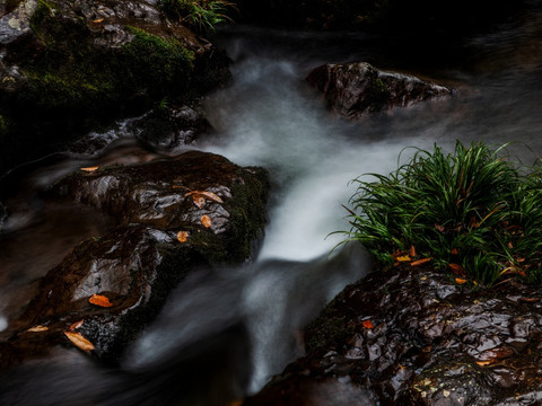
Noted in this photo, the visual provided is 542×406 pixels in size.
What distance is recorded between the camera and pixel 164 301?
11.3 ft

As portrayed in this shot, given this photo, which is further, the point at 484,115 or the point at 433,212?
the point at 484,115

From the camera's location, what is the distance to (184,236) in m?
3.68

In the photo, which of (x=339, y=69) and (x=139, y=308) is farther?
(x=339, y=69)

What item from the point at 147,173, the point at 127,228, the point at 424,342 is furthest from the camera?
the point at 147,173

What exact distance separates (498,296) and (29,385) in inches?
131

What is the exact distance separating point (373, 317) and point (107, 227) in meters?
2.75

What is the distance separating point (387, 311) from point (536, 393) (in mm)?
1105

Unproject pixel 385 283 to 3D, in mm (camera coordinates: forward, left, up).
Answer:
(3572, -986, -695)

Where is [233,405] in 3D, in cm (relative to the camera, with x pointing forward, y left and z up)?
(298, 27, -146)

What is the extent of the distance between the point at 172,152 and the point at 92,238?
2407 millimetres

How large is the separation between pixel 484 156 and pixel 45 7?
5394 millimetres

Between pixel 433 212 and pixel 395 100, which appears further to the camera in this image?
pixel 395 100

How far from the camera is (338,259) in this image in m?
4.35

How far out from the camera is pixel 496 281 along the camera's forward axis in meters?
3.36

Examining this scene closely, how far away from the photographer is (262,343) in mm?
3597

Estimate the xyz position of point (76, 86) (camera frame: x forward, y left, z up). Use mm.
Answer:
(5320, 2515, 1508)

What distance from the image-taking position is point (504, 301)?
313 centimetres

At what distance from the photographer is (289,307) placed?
13.0 ft

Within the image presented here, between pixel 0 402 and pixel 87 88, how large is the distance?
4124 millimetres

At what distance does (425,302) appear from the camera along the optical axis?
321 centimetres

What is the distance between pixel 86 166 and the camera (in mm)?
5344

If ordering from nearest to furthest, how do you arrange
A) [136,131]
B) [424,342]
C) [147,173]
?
[424,342] < [147,173] < [136,131]
